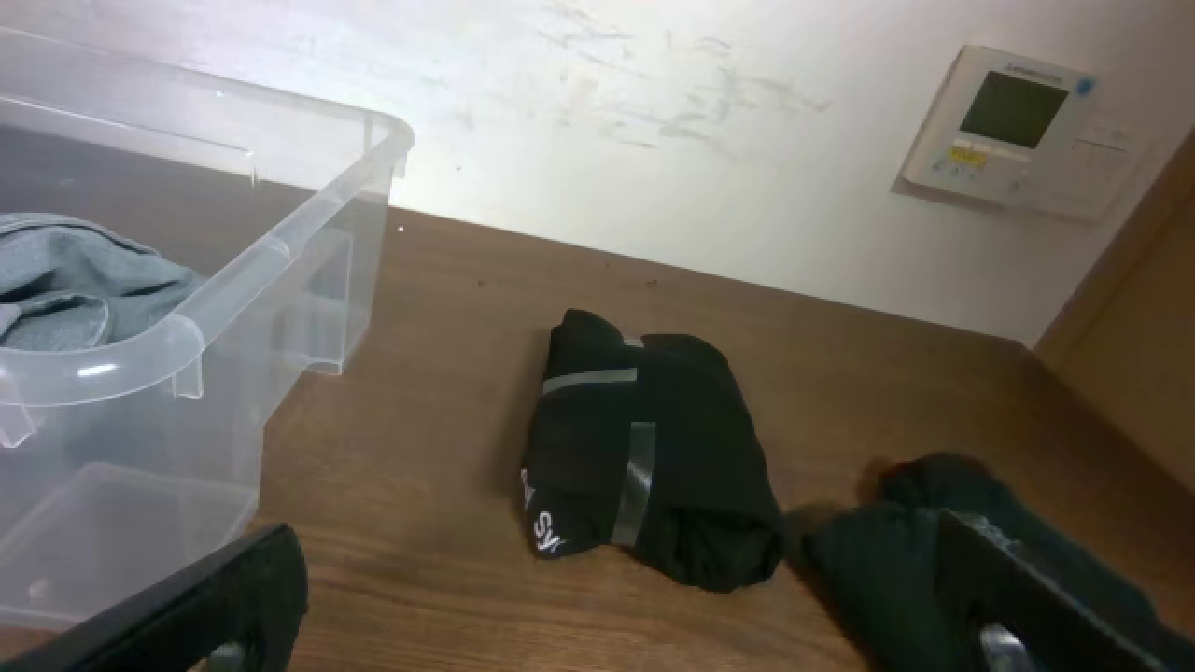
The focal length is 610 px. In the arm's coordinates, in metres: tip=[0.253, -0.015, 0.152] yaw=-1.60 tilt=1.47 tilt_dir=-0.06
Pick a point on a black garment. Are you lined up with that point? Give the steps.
Black garment: at (712, 531)
Spot straight below the gripper: below the picture
Offset right in the picture ≈ 0.089 m
Offset up in the picture ≈ 0.136 m
Picture right, in the arm's axes = (cos(yaw), sin(yaw)) = (cos(-1.60), sin(-1.60)) = (-0.029, -1.000)
Picture up, in the arm's axes = (-sin(yaw), cos(yaw)) = (1.000, -0.029)
Move = offset right · picture right + offset up · picture up = 0.089 · (-0.029, -1.000) + 0.136 · (1.000, -0.029) = (0.133, -0.093) m
Goal = tip + move = (0.253, -0.015) + (0.133, -0.093) = (0.386, -0.108) m
Distance to move = √(0.133² + (-0.093)²) = 0.162 m
Lined up (within 0.02 m)? 0.162 ≥ 0.02, so no
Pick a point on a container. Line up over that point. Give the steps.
Container: at (230, 170)
Spot straight below the gripper: below the picture
Offset right in the picture ≈ -0.219 m
Offset up in the picture ≈ 0.319 m
Picture right, in the arm's axes = (cos(yaw), sin(yaw)) = (cos(-1.60), sin(-1.60)) = (-0.029, -1.000)
Picture up, in the arm's axes = (-sin(yaw), cos(yaw)) = (1.000, -0.029)
Move = offset right · picture right + offset up · picture up = -0.219 · (-0.029, -1.000) + 0.319 · (1.000, -0.029) = (0.325, 0.210) m
Goal = tip + move = (0.253, -0.015) + (0.325, 0.210) = (0.578, 0.195) m
Distance to move = √(0.325² + 0.210²) = 0.387 m
Lined up to begin with (within 0.02 m)? 0.387 ≥ 0.02, so no
